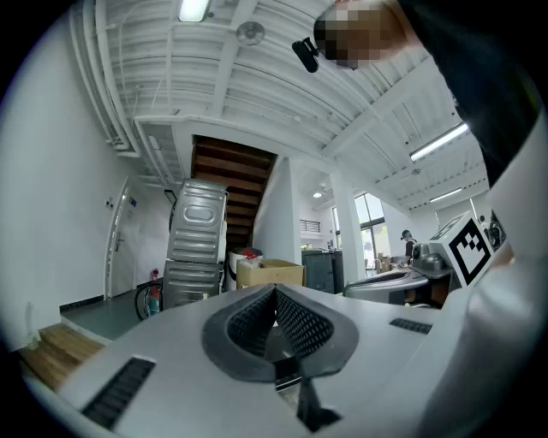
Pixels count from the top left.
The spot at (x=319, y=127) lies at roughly 1.563m from the camera.
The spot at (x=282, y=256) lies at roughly 1.669m from the camera.
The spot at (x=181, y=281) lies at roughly 0.935m from the camera.
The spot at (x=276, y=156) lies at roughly 1.907m from the camera.
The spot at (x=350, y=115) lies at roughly 1.334m from the camera.
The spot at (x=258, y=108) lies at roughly 1.320m from the camera.
